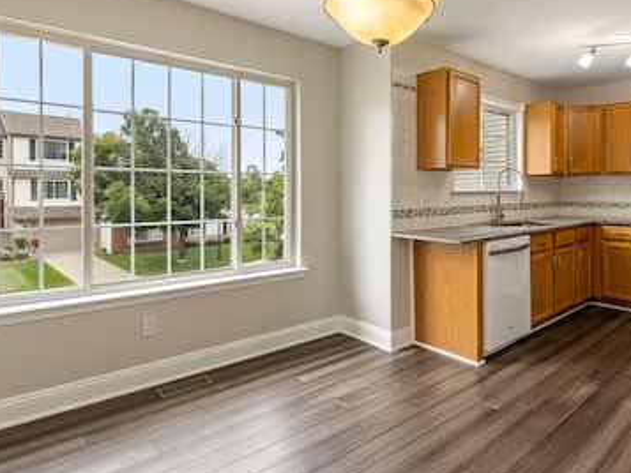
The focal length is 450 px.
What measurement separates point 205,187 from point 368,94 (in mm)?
1499

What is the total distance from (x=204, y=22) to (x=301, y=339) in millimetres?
2548

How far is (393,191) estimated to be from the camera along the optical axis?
3579mm

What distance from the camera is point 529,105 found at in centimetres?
473

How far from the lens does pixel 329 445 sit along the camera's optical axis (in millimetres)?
2361

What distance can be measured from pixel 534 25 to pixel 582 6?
42cm

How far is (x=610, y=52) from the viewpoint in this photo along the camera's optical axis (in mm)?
3682

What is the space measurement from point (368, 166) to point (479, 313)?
1.48m

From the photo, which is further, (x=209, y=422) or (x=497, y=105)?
(x=497, y=105)

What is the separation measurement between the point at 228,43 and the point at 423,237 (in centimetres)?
204

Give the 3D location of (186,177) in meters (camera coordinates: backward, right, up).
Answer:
(-3.39, -0.88, 0.43)

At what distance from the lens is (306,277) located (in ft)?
12.9

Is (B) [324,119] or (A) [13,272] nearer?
(A) [13,272]

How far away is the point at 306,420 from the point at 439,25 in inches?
115

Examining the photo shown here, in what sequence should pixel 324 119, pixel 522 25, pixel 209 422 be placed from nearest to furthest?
pixel 209 422 < pixel 522 25 < pixel 324 119

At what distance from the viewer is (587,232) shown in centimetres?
452

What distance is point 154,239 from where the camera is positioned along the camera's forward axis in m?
3.32

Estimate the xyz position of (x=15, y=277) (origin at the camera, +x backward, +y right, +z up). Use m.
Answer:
(-2.89, -1.65, -0.22)

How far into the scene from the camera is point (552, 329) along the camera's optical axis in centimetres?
393

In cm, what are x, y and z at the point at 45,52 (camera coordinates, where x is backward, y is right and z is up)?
(-287, -154, 109)

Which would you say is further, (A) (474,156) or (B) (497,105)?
(B) (497,105)

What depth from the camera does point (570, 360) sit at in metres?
3.17

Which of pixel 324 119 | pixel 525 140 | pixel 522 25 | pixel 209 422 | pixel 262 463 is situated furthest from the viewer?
pixel 525 140
